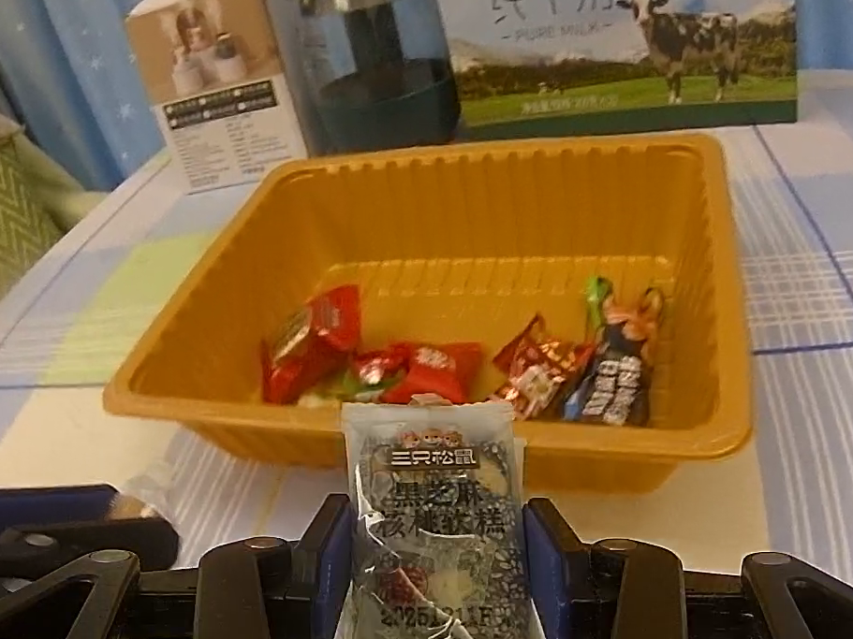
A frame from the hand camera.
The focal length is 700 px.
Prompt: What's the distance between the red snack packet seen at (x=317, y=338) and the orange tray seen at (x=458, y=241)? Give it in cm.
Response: The distance is about 11.6 cm.

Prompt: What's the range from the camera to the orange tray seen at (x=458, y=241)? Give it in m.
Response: About 0.417 m.

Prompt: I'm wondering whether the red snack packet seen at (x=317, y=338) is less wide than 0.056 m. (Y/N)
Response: Y

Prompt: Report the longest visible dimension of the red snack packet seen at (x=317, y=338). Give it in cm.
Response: About 6.9 cm, I think.

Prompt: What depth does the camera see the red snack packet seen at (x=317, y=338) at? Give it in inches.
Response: I'd estimate 13.6 in.

